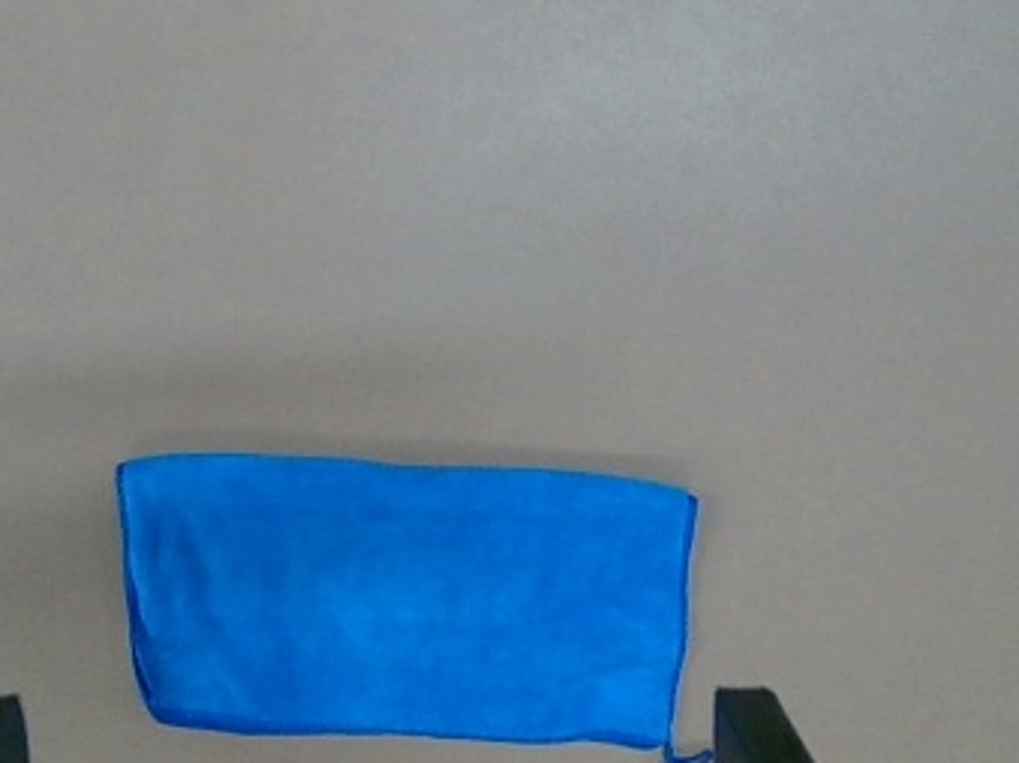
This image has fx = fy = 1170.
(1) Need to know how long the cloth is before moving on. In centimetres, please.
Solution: about 29.4 cm
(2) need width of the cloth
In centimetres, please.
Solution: about 14.5 cm
